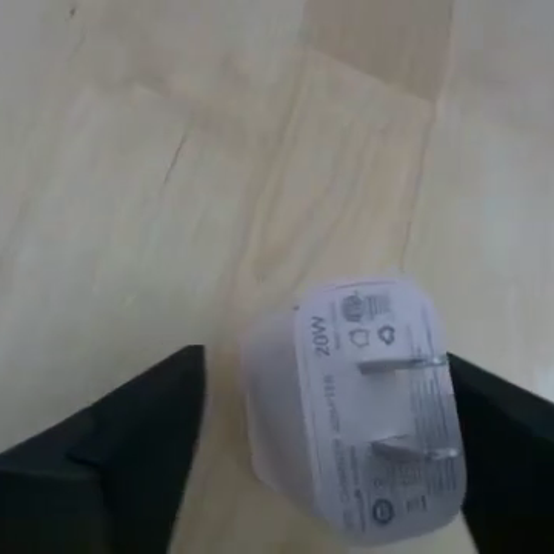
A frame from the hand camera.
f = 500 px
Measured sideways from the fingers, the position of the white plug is 0.5 centimetres to the right.
